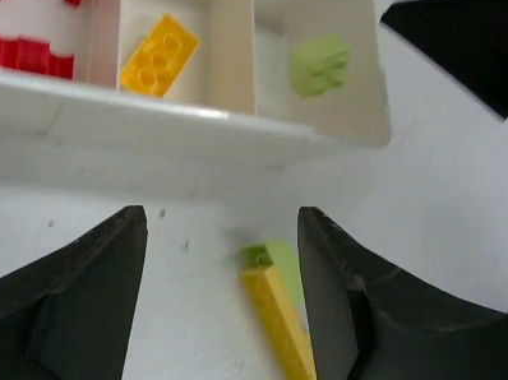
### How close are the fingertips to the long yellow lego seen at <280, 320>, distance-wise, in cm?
20 centimetres

